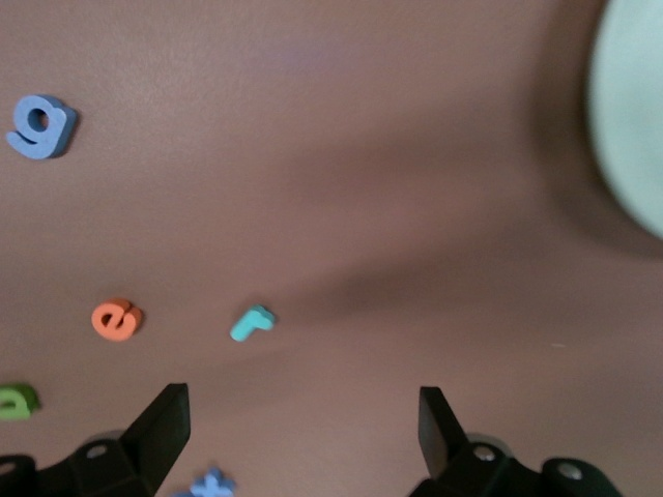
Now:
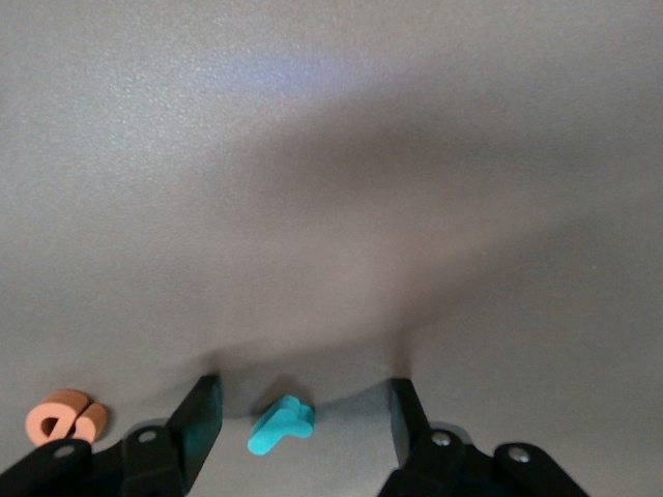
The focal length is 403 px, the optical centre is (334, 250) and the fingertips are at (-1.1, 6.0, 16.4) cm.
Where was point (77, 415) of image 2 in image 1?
[124, 312]
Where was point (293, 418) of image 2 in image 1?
[260, 316]
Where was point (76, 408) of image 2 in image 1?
[123, 307]
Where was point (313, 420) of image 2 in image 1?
[273, 320]
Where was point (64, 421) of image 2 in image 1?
[116, 316]
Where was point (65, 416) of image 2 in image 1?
[117, 313]
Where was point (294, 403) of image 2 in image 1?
[261, 309]
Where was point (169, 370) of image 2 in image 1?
[182, 286]
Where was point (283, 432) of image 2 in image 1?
[253, 326]
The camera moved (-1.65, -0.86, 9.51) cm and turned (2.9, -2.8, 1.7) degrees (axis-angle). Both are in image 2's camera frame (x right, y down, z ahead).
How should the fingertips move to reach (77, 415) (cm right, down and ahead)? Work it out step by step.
Match in image 1: (124, 312)
Lens distortion: small
With the camera's turn undone = (124, 312) rotated by (-2.9, 2.8, -1.7) degrees = (149, 337)
Parallax in y = 337 - 415 = -78 px
Pixels from centre = 337 - 250 = 87 px
Depth = (focal length * move down - pixels from centre * move ahead) / parallax = (403 * (-0.86) - 87 * 9.51) / (-78) = (-346.58 - 827.37) / (-78) = -1173.95 / (-78) = 15.1 cm
Right of the camera ≈ -9.8 cm
Down from the camera ≈ 6.3 cm
Offset = (right, down, depth) - fingertips = (-9.8, 6.3, 15.1) - (-1.1, 6.0, 16.4) = (-8.7, 0.3, -1.3) cm
Would closing now pinch that exact spot? no
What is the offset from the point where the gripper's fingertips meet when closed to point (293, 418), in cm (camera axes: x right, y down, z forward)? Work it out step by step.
Match in image 1: (260, 316)
Lens distortion: small
With the camera's turn undone = (260, 316) rotated by (-2.9, 2.8, -1.7) degrees = (282, 338)
Parallax in y = 338 - 418 = -80 px
Pixels from centre = 338 - 250 = 88 px
Depth = (focal length * move down - pixels from centre * move ahead) / parallax = (403 * (-0.86) - 88 * 9.51) / (-80) = (-346.58 - 836.88) / (-80) = -1183.46 / (-80) = 14.8 cm
Right of the camera = (x - centre x) * depth / focal length = (293 - 334) * 14.8 / 403 = -1.5 cm
Down from the camera = (y - centre y) * depth / focal length = (418 - 250) * 14.8 / 403 = 6.2 cm
Offset = (right, down, depth) - fingertips = (-1.5, 6.2, 14.8) - (-1.1, 6.0, 16.4) = (-0.4, 0.2, -1.6) cm
Would closing now pinch that exact spot? yes
